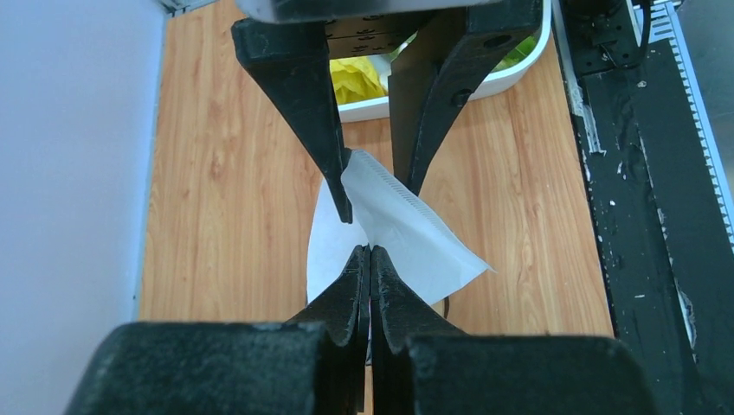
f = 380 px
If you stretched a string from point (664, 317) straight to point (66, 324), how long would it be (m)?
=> 0.789m
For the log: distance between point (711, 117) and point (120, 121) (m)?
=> 0.883m
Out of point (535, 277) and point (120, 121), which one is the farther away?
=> point (120, 121)
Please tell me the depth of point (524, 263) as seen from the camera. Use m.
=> 0.450m
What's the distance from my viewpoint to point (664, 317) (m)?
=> 0.389m
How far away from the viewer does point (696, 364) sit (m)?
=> 0.371m
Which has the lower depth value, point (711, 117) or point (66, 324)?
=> point (711, 117)
